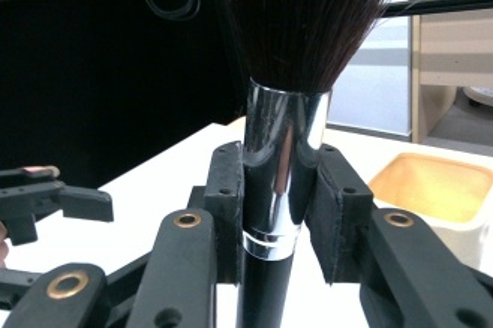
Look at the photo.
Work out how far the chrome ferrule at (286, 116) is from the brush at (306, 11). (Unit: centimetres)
2.4 centimetres.
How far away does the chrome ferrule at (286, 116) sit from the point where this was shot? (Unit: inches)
3.0 inches.
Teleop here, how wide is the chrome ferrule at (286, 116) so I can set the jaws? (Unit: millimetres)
19 millimetres.
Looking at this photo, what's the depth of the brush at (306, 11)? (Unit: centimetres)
6.4 centimetres.
